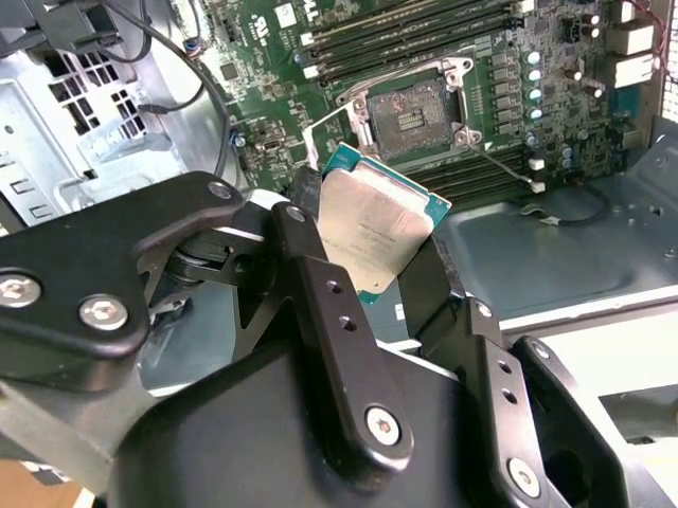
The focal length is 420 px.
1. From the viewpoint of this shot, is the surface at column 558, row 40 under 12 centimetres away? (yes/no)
No
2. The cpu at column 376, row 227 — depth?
About 0.146 metres from the camera.
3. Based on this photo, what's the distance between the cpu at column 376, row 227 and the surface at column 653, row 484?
Close to 0.097 metres.
